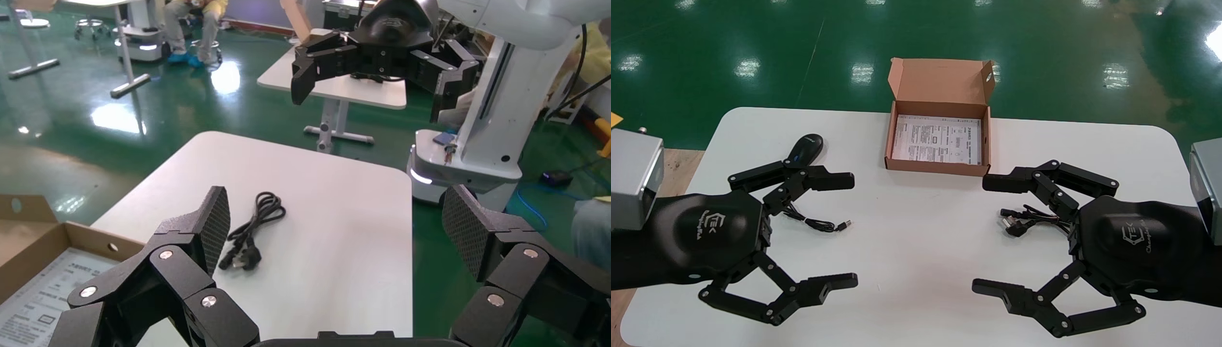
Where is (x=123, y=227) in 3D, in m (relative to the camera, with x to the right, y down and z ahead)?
(-0.340, 0.101, 0.641)

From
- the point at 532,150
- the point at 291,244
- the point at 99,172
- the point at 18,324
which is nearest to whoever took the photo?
the point at 18,324

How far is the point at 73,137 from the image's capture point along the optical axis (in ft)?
7.548

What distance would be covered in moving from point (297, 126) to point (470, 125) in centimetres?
130.2

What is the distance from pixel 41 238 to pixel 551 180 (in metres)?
2.796

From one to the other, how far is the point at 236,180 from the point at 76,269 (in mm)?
358

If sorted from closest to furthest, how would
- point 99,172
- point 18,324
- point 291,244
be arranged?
point 18,324
point 291,244
point 99,172

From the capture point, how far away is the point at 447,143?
6.681ft

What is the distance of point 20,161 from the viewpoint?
6.685ft

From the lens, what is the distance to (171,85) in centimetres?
323.0

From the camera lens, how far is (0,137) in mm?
2239

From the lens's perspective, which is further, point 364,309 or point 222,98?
point 222,98

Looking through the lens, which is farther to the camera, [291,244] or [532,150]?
[532,150]

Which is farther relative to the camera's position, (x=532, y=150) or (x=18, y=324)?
(x=532, y=150)

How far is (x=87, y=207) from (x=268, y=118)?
144.4 centimetres

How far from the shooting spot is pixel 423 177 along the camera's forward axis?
193.9 centimetres

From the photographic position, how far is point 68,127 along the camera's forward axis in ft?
7.926

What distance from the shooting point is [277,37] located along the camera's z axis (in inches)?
205.31

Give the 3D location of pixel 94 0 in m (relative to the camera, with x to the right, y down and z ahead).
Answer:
(-1.587, -1.300, 2.564)

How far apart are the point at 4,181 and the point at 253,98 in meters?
1.831

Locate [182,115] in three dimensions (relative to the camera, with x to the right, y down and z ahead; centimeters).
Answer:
(-97.3, -45.9, 270.9)

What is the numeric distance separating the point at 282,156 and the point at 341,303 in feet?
1.522

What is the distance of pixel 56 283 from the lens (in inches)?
20.27
